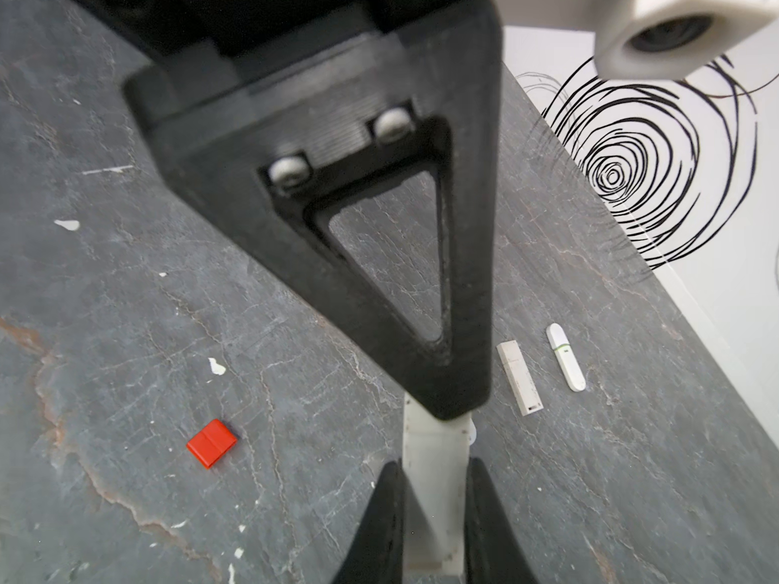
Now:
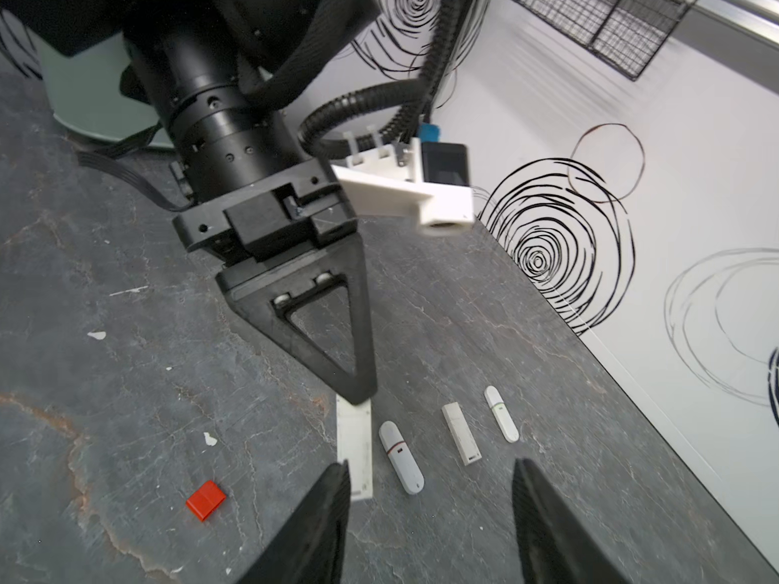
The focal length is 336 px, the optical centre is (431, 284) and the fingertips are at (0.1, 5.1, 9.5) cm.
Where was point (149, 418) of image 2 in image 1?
[138, 336]
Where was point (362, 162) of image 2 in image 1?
out of view
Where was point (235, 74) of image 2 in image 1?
out of view
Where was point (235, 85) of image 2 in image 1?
out of view
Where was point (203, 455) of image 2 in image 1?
[208, 386]
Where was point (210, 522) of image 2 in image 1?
[218, 468]
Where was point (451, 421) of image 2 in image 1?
[508, 363]
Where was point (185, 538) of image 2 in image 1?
[188, 487]
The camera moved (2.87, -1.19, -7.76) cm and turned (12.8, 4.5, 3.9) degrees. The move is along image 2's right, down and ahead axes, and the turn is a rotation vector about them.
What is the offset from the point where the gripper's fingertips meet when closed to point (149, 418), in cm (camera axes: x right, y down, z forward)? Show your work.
Match in image 1: (138, 336)
Lens distortion: small
Corrected for the turn = (138, 336) rotated by (-12.8, -4.5, -3.9) degrees = (71, 449)
Parallax in x = 71 - 149 = -78 px
Pixels from centre = 71 - 431 = -360 px
Depth = (focal length * move right - pixels from centre * move ahead) / parallax = (336 * 2.87 - (-360) * (-7.76)) / (-78) = (964.32 - 2793.6) / (-78) = -1829.28 / (-78) = 23.5 cm
Right of the camera ~ -19.8 cm
Down from the camera ~ 8.8 cm
Offset = (right, down, depth) - fingertips = (-19.8, 8.8, 23.5) - (0.1, 5.1, 9.5) = (-19.9, 3.7, 14.0) cm
Between the fingers? no
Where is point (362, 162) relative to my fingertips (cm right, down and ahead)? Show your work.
Match in image 1: out of view, so can't triangulate
Estimated depth ~ 18.7 cm
Right of the camera ~ -3.9 cm
Down from the camera ~ -6.3 cm
Offset = (right, down, depth) - fingertips = (-3.9, -6.3, 18.7) - (0.1, 5.1, 9.5) = (-4.0, -11.4, 9.2) cm
Between the fingers? no
